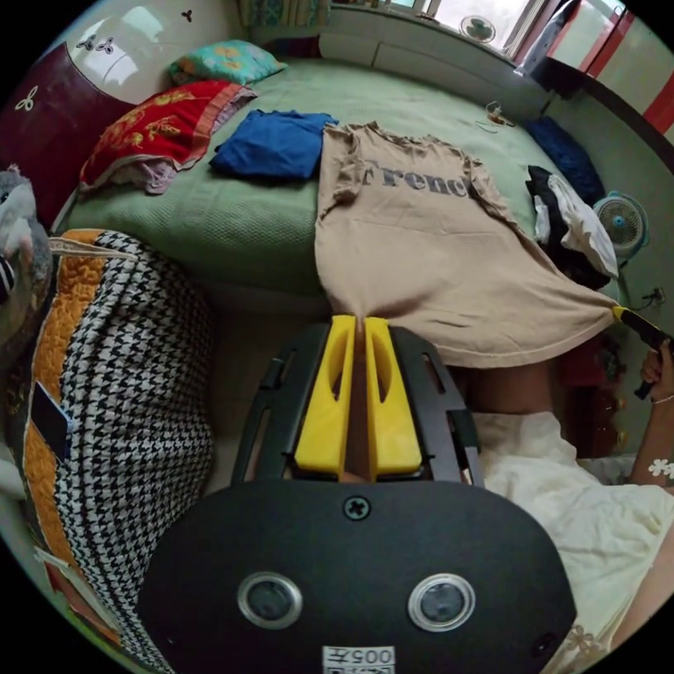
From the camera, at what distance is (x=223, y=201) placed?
1.297 feet

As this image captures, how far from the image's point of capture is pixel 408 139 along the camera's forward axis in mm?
503

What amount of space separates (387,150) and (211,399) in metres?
0.923

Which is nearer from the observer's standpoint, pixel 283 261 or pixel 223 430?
pixel 283 261

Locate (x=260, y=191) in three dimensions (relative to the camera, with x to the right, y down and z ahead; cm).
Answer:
(-16.7, -30.1, 42.1)

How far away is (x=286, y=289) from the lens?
49.7 centimetres

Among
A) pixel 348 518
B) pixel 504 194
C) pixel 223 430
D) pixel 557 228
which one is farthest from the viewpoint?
pixel 223 430

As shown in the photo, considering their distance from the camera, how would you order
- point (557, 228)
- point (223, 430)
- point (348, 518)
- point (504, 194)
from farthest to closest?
point (223, 430) > point (504, 194) > point (557, 228) > point (348, 518)

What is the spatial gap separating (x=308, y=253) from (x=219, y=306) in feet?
1.559

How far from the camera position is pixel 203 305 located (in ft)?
2.053

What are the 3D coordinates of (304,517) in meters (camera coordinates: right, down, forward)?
(-0.009, 0.043, 0.046)

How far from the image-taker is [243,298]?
65.0 cm

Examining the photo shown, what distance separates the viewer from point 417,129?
0.542m

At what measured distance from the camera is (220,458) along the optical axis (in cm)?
67.6

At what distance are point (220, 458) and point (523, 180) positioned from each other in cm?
146.3

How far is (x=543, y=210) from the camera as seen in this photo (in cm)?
41.3

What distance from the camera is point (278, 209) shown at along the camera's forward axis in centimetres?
40.8

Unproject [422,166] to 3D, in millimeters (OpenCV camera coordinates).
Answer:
(209, -440, 472)

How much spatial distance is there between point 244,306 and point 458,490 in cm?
76.6

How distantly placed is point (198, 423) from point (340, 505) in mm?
724

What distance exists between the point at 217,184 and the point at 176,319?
0.314m

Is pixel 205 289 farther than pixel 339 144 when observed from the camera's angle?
Yes
